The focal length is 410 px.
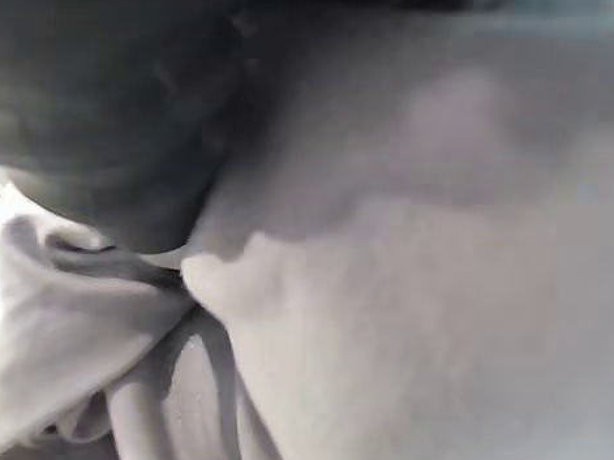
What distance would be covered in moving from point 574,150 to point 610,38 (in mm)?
18

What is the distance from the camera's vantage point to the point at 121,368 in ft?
0.283

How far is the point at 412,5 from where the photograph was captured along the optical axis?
0.082 m

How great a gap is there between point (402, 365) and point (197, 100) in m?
0.057

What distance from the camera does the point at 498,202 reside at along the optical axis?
85 millimetres

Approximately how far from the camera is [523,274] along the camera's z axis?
0.317ft

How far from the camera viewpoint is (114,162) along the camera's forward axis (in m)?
0.070

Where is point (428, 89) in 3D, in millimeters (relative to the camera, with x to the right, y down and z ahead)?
(21, -24, 74)

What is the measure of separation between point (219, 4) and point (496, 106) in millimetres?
47

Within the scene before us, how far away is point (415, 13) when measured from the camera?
8.2cm

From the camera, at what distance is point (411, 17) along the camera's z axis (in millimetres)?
79

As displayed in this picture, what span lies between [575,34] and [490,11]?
0.058ft

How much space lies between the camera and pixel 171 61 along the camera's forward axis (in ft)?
0.210

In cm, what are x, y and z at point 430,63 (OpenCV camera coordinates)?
(2.2, -2.9, 7.5)

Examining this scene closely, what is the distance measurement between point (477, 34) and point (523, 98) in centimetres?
1.5

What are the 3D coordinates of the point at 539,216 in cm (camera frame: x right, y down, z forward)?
(4.7, -0.3, 8.6)

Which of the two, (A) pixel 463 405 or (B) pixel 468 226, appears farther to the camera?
(B) pixel 468 226

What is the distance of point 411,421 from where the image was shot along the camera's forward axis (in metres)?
0.062

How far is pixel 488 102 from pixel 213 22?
4.6cm
